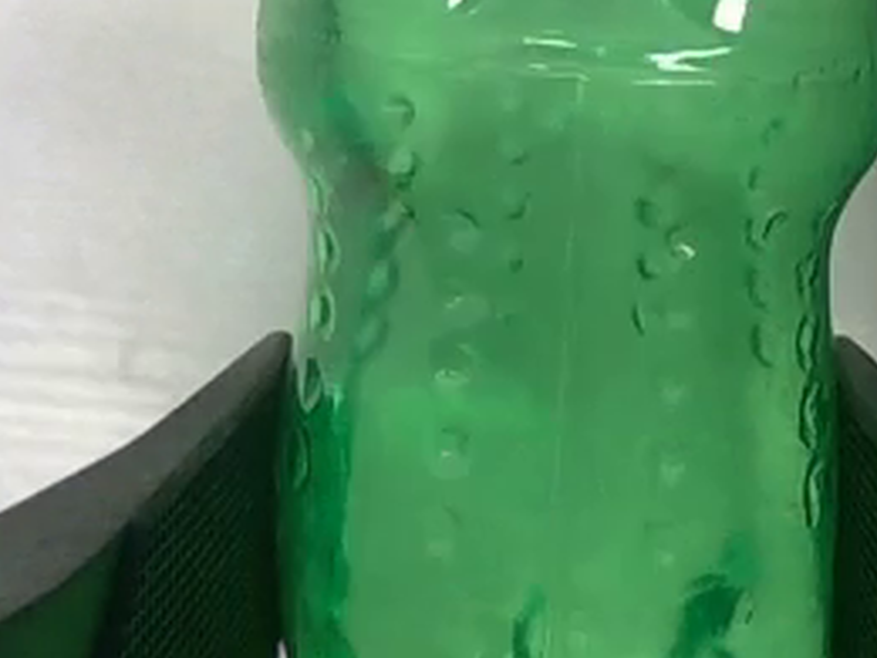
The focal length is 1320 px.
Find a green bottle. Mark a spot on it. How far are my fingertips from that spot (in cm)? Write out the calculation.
Where the fingertips would meet: pixel (552, 434), depth ≈ 14.8 cm
Green bottle: pixel (585, 28), depth ≈ 11.0 cm
Ahead = object depth − fingertip depth = 11.0 − 14.8 = -3.8 cm
Right of the fingertips ≈ 0.5 cm
Down from the fingertips ≈ -4.0 cm
Distance = √(ahead² + right² + down²) = √((-3.8)² + 0.5² + (-4.0)²) = 5.5 cm
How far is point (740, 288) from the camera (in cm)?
11.8
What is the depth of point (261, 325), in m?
0.21
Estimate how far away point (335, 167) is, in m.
0.12
